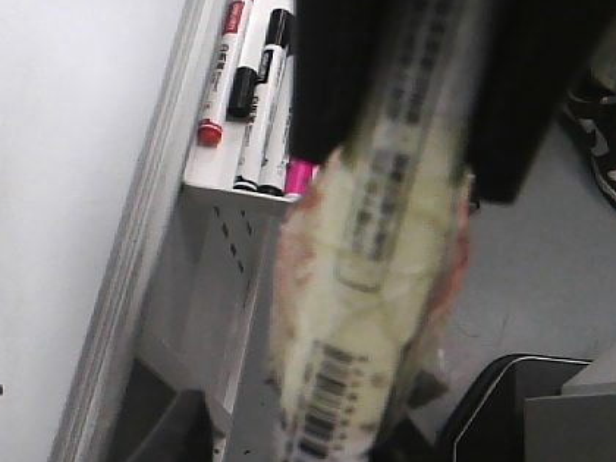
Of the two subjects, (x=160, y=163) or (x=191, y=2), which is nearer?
(x=160, y=163)

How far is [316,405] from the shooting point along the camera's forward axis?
0.307 ft

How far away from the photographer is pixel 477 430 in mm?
955

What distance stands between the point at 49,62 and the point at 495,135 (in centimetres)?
21.1

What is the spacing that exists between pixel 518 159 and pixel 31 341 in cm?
19.8

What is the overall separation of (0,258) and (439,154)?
0.620 ft

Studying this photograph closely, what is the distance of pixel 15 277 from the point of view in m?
0.234

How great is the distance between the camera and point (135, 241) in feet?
0.888

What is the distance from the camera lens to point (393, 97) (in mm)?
79

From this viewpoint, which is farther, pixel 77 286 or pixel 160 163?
pixel 160 163

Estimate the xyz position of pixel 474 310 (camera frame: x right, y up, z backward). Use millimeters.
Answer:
(263, -125, -1156)

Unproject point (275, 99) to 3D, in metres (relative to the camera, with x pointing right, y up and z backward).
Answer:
(-0.022, 0.086, -0.470)

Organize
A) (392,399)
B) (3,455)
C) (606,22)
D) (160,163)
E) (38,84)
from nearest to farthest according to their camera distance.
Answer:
(606,22), (392,399), (3,455), (38,84), (160,163)

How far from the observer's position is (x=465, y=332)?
1.141 m

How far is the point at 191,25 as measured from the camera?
306mm

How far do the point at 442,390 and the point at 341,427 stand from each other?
2.4cm

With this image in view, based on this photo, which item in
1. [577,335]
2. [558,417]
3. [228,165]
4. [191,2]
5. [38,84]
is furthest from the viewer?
[577,335]

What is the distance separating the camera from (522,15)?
0.072 m

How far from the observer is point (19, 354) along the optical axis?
23.3cm

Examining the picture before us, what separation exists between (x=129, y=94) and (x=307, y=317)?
0.210 metres

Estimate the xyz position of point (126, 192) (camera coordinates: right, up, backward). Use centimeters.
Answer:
(-6.9, 1.5, -27.3)

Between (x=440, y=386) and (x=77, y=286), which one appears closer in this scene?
(x=440, y=386)

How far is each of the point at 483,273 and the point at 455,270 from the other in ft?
3.676
